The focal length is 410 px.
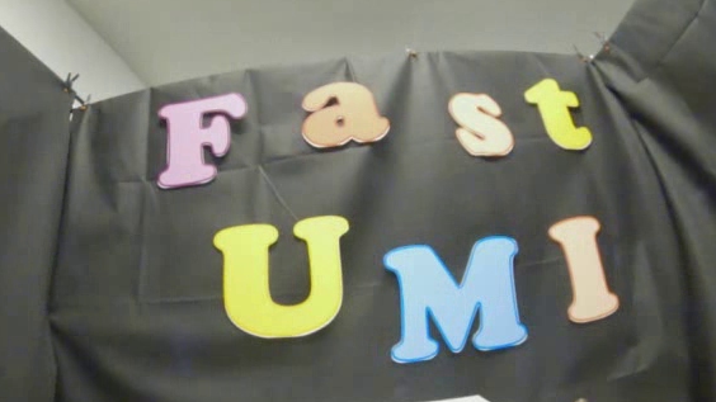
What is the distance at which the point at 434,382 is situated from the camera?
91.5cm

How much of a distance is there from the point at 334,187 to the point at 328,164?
84mm

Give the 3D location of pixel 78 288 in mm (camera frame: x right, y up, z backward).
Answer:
(-756, -266, -891)

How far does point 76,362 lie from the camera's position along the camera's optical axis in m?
0.805

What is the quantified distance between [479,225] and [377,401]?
0.582 metres

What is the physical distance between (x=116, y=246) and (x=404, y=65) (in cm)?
115.4

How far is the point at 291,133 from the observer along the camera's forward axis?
120.7cm

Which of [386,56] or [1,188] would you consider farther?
[386,56]

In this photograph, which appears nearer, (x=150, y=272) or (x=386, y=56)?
(x=150, y=272)

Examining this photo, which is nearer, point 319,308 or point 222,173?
point 319,308

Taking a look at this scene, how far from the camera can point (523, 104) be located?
1297 millimetres

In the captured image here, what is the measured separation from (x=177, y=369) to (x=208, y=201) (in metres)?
0.539

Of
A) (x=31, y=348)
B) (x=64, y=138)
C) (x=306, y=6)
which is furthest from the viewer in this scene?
(x=306, y=6)

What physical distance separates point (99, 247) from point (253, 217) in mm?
461

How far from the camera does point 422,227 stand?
108.7 cm

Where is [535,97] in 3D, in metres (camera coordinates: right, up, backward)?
(0.658, 0.420, -1.312)

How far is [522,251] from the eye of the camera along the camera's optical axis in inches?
42.21

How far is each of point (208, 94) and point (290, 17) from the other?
160.9 centimetres

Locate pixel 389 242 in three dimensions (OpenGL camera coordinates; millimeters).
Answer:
(84, -121, -1063)

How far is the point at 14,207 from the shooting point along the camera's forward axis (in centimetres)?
80.0

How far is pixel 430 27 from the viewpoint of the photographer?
2.661 metres

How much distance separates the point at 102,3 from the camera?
6.838 ft

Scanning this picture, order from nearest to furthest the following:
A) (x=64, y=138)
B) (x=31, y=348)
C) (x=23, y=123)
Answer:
(x=31, y=348) → (x=23, y=123) → (x=64, y=138)
